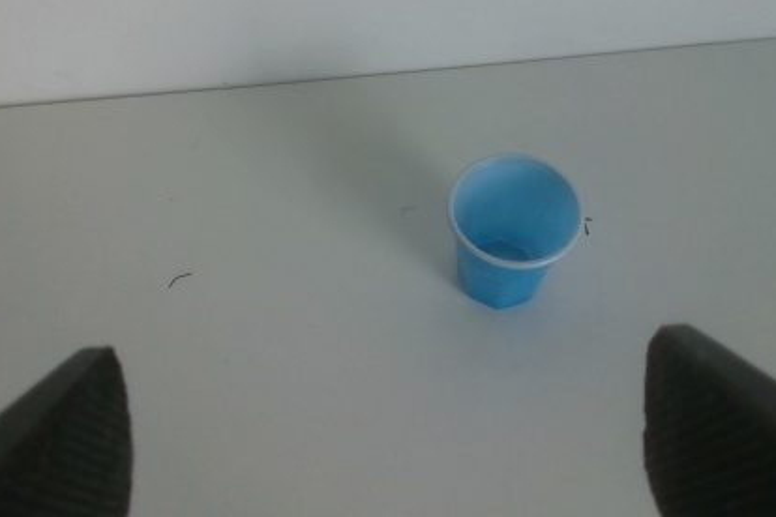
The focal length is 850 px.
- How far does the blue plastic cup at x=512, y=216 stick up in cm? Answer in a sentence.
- It stands 7.9 cm high.
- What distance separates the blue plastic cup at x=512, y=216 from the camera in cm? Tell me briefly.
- 49.9 cm, roughly.
